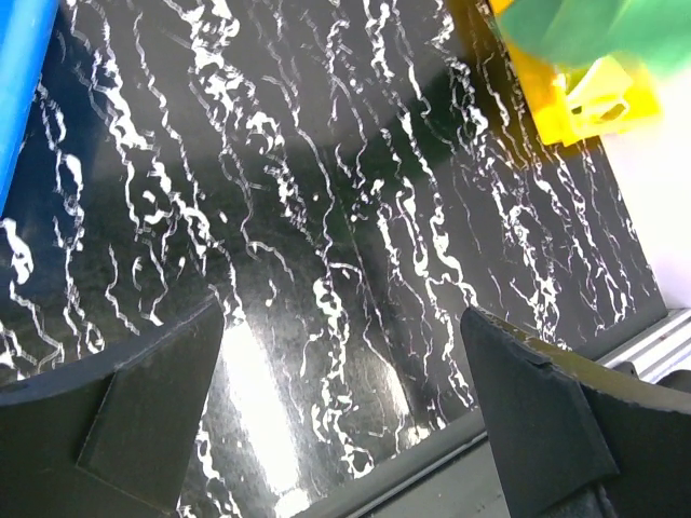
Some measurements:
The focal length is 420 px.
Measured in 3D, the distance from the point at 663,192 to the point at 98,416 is 882 mm.
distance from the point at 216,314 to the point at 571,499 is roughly 112 mm
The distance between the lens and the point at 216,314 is 144 mm.
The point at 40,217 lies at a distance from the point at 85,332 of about 105 mm.
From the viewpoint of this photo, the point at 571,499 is 79 mm away.
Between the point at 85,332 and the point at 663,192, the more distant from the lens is the point at 663,192.
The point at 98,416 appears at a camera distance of 77 mm.
